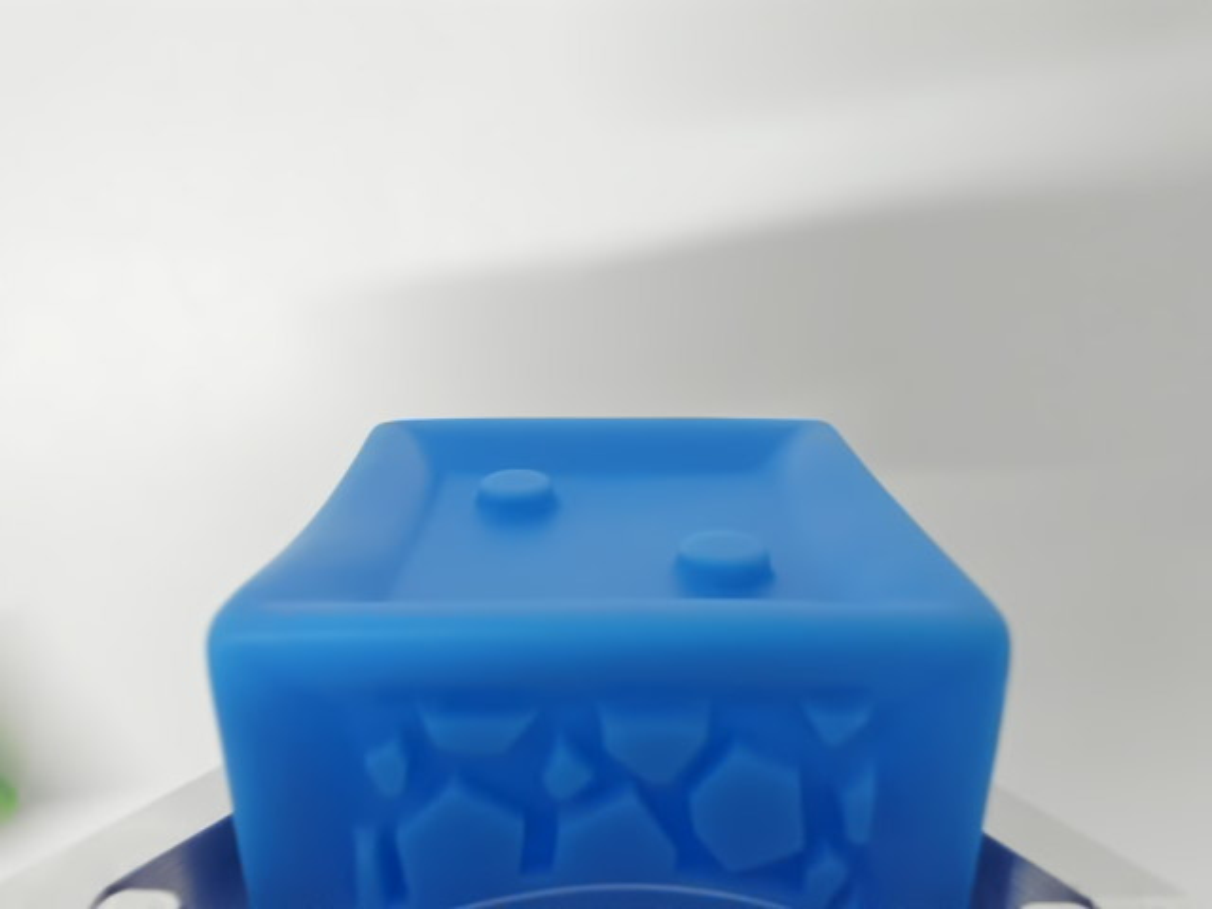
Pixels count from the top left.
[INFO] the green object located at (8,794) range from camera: 24.0 centimetres
